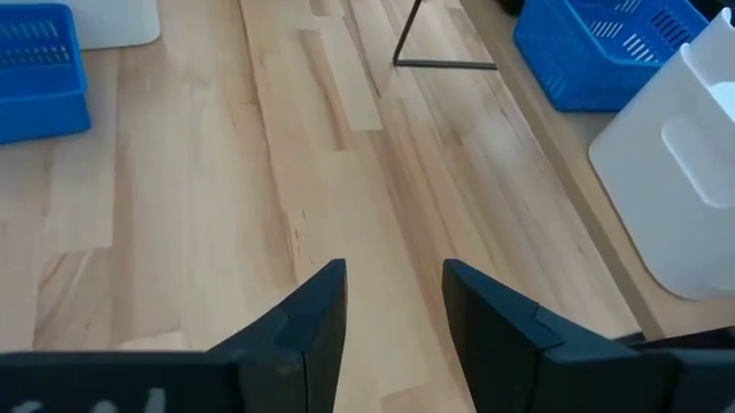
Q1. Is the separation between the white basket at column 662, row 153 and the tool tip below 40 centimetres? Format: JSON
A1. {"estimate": true}

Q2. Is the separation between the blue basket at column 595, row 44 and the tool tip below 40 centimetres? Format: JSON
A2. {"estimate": true}

